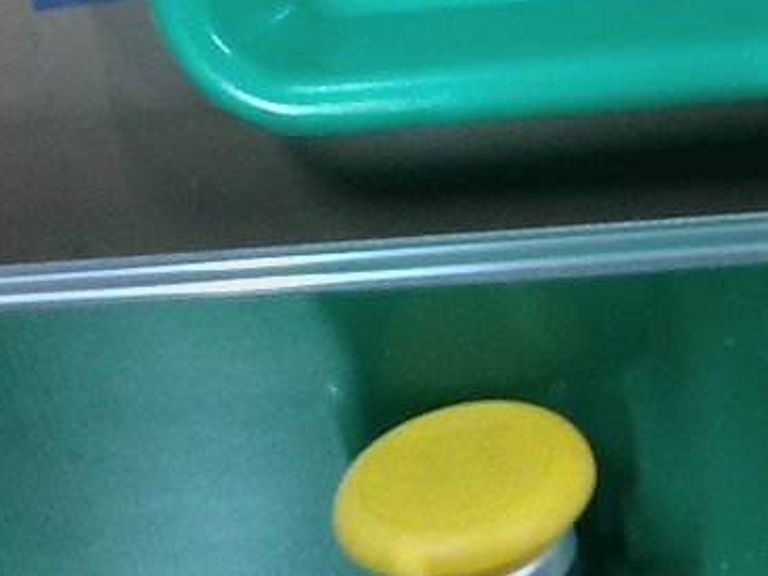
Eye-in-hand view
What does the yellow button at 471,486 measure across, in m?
I'd estimate 0.041 meters.
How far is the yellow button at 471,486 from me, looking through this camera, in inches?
About 5.9 inches from the camera.
